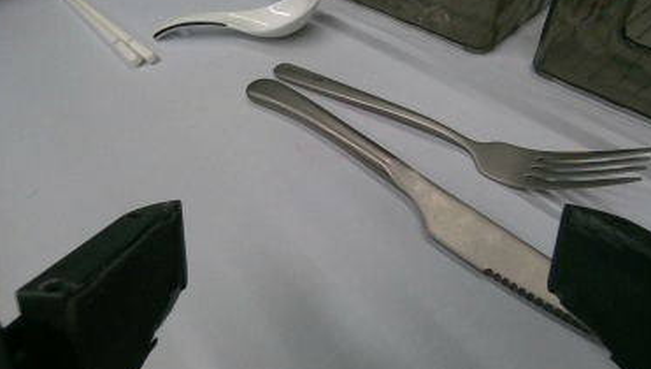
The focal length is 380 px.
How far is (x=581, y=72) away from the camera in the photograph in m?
0.19

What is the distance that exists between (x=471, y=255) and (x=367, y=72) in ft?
0.41

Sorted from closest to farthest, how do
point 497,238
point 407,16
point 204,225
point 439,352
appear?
point 439,352
point 497,238
point 204,225
point 407,16

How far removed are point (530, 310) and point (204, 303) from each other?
12.2 cm

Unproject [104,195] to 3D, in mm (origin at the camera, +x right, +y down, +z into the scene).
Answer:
(-115, 6, 199)

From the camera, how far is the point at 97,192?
20.1 cm

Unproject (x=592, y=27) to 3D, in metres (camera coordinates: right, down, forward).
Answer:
(0.124, -0.073, 0.175)

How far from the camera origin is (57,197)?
8.02 inches

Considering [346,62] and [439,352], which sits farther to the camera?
[346,62]

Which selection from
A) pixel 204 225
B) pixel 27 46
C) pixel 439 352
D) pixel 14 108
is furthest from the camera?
pixel 27 46

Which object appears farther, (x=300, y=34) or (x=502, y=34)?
(x=300, y=34)

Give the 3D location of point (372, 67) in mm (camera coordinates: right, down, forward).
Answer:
(28, -69, 225)

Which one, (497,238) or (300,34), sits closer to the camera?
(497,238)

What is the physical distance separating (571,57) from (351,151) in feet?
0.39

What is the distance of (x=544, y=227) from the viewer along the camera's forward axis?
5.81 inches

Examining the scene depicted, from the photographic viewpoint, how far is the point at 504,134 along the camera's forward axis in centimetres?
17.9

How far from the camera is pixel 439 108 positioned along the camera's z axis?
0.642 ft

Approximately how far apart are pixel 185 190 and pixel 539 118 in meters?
0.18

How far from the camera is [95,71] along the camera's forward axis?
10.89 inches

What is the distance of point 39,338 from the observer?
0.05 meters

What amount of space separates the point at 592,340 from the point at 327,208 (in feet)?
0.35

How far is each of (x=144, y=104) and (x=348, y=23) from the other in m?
0.14

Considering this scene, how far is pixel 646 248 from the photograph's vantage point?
2.63 inches
